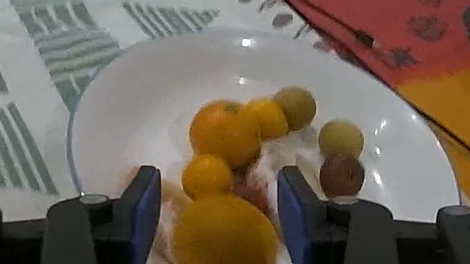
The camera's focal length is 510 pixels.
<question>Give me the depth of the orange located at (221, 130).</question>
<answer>About 0.259 metres from the camera.</answer>
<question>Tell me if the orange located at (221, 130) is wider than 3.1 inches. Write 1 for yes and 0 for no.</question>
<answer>0</answer>
